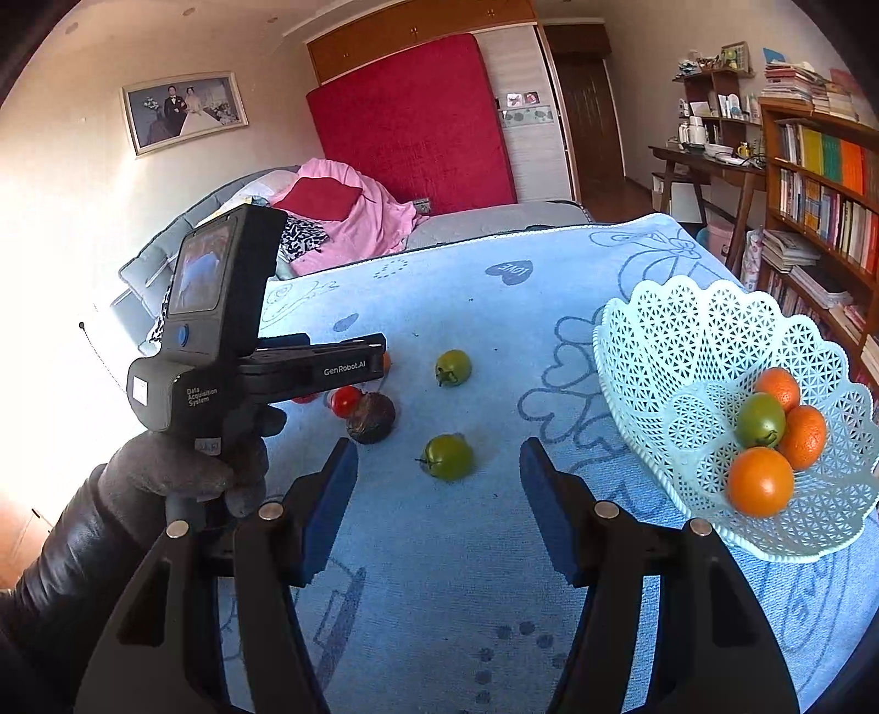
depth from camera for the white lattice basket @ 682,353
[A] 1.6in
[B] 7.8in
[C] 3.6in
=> B
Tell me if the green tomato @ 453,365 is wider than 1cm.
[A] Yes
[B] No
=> A
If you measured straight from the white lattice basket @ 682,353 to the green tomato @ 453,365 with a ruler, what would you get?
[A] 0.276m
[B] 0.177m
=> B
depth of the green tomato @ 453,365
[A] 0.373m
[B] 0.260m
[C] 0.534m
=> B
